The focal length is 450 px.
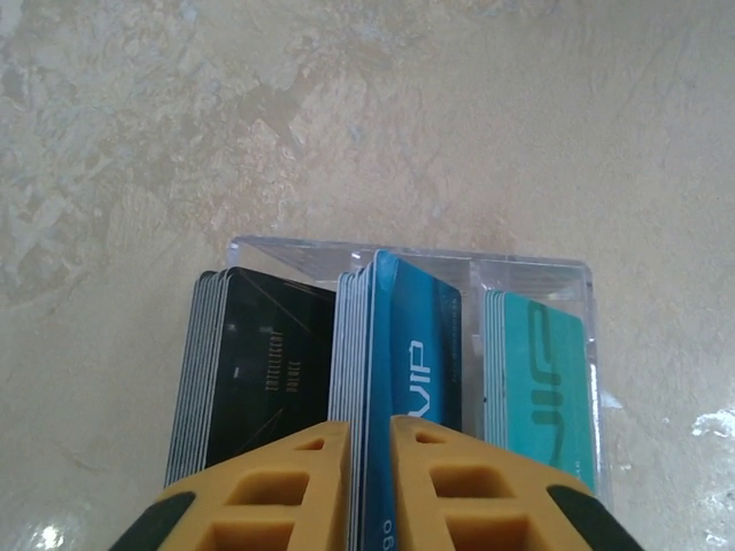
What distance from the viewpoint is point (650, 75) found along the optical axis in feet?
0.630

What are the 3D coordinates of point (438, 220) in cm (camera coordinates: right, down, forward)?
(3.1, -2.1, 18.5)

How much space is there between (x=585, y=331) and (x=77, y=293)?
0.209 meters

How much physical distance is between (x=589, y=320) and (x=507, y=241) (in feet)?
0.140

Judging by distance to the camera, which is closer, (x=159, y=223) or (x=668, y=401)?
(x=668, y=401)

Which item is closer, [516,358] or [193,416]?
[193,416]

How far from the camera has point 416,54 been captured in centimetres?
20.8

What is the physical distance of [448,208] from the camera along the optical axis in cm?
18.6

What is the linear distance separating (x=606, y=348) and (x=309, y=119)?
0.156 meters

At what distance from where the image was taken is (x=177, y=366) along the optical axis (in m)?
0.180

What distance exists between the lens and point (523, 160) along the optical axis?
18.8 centimetres

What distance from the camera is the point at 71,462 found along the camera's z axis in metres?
0.174

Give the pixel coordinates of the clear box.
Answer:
(539, 266)

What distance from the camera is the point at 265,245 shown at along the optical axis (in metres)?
0.122

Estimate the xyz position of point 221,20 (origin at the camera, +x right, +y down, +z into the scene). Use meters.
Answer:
(-0.072, -0.129, 0.227)

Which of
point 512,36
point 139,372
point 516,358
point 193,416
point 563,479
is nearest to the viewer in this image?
point 563,479

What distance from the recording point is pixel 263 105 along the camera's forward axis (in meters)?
0.210

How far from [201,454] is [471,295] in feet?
0.259
